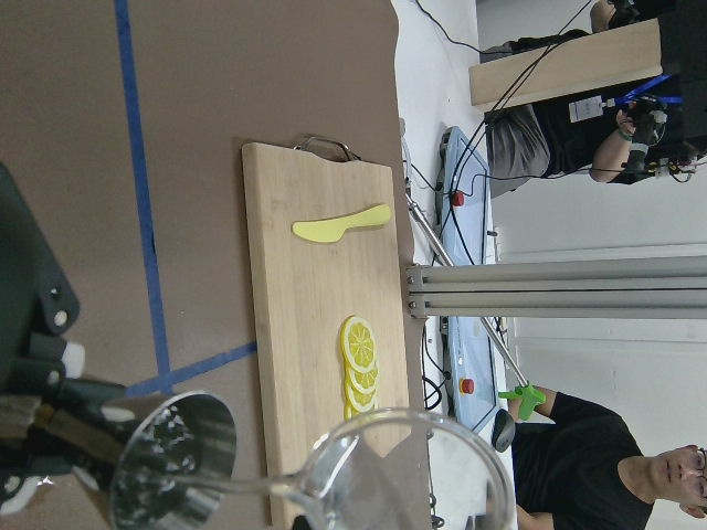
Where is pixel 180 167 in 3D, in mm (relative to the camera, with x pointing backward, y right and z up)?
(-381, -130, 72)

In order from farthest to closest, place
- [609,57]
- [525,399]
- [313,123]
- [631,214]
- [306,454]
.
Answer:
[631,214] → [525,399] → [609,57] → [313,123] → [306,454]

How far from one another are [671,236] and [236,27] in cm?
226.2

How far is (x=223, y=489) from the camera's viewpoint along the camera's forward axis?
173mm

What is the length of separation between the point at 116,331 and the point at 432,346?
0.721 meters

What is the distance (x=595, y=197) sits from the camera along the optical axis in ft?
7.579

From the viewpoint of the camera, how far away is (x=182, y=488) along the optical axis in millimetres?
171

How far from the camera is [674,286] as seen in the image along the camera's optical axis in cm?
51.2

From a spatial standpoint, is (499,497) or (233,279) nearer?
(499,497)

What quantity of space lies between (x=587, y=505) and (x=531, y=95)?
1.229m

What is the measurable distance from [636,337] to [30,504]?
8.146 ft

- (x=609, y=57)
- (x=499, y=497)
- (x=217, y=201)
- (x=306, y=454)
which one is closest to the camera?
(x=499, y=497)

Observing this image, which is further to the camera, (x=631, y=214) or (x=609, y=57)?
(x=631, y=214)

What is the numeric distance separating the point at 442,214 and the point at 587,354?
1.786 m

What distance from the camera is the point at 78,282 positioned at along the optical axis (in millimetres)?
314

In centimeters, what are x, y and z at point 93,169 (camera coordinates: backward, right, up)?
(-32.4, -16.6, 6.0)

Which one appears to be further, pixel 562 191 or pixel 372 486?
pixel 562 191

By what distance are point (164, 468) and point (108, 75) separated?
27.2 centimetres

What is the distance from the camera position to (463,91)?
118.8 cm

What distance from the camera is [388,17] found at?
0.665 metres

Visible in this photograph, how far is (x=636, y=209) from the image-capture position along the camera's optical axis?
2.229 metres

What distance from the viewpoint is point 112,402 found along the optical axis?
16.9 centimetres

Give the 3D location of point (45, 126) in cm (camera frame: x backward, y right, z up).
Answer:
(-30.2, -18.3, 8.1)
